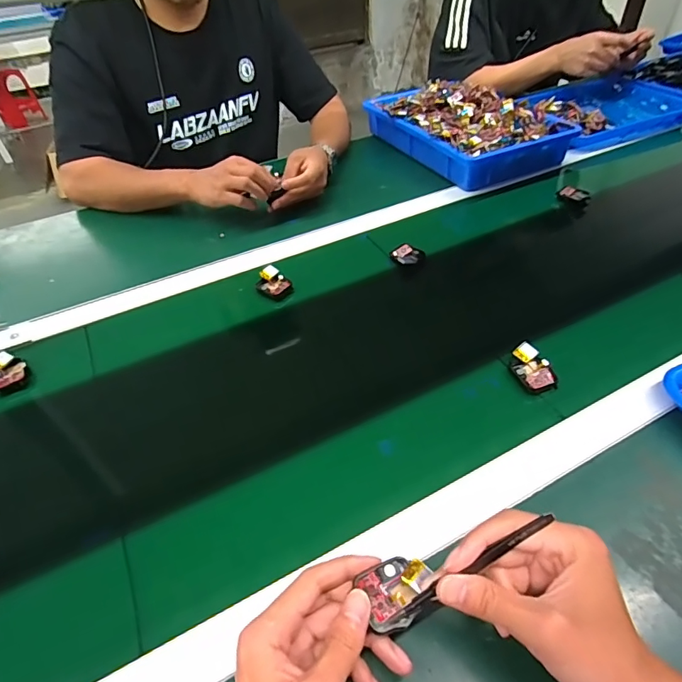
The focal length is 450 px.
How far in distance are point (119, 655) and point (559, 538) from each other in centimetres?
31.1

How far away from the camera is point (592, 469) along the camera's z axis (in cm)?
40.1

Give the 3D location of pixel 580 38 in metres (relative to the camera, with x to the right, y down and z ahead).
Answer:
(0.499, -0.632, 0.949)

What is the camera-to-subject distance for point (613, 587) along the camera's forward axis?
0.870 feet

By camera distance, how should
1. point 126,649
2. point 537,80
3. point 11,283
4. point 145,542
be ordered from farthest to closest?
point 537,80 → point 11,283 → point 145,542 → point 126,649

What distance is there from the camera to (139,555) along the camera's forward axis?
37.8 cm

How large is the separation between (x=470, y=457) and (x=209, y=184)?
0.540 meters

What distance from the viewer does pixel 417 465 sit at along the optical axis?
0.452 meters

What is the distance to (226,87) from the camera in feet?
2.757

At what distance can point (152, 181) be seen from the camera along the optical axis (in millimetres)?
719

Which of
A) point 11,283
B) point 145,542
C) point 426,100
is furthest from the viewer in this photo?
point 426,100

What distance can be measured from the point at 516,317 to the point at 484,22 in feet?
2.983

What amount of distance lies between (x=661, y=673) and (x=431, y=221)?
0.631m

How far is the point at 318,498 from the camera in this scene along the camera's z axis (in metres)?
0.447

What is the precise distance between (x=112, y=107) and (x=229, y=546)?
2.439 ft

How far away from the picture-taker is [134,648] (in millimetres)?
327

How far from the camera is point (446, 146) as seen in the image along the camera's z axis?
2.488 feet

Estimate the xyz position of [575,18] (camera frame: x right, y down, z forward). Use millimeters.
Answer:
(592, -812, 1146)

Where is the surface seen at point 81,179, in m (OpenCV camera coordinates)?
(-0.428, -0.266, 0.751)

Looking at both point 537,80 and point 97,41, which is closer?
point 97,41

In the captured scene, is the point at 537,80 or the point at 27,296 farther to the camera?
the point at 537,80

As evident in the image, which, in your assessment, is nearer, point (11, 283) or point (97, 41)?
point (11, 283)

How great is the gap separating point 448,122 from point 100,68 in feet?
1.973
